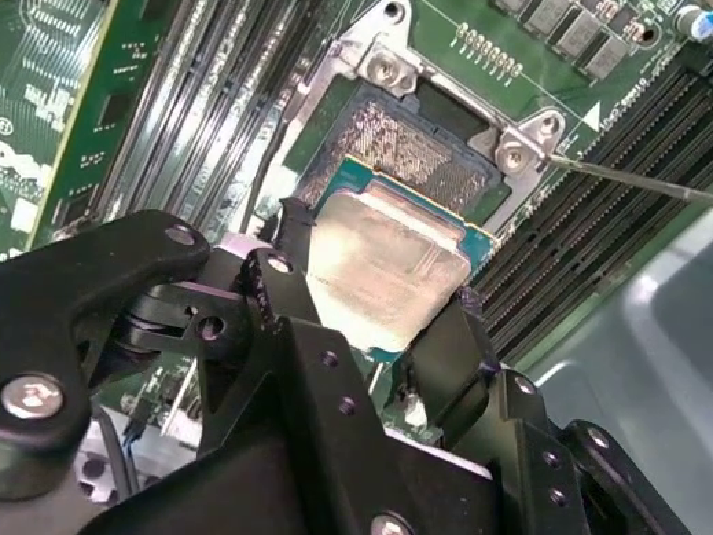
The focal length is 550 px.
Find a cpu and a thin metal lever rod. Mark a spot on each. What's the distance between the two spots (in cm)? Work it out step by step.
Cpu: at (388, 264), depth ≈ 14.1 cm
Thin metal lever rod: at (669, 189), depth ≈ 11.9 cm
Gap across the image ≈ 6.2 cm
Depth gap = 14.1 − 11.9 = 2.2 cm
Straight-line distance = √(gap across the image² + depth gap²) = √(6.2² + 2.2²) = 6.6 cm
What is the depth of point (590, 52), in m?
0.145
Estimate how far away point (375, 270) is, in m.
0.143
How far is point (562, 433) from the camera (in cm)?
11.5
